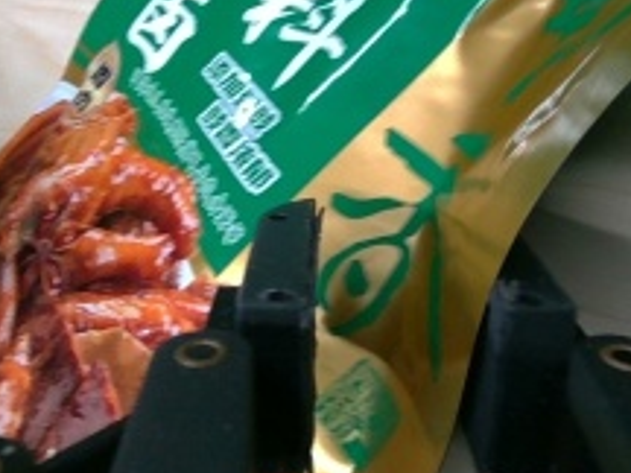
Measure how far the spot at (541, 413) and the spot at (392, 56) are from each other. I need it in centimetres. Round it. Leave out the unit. 6
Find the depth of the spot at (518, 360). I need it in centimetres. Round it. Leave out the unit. 7
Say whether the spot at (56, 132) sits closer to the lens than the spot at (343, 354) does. No.
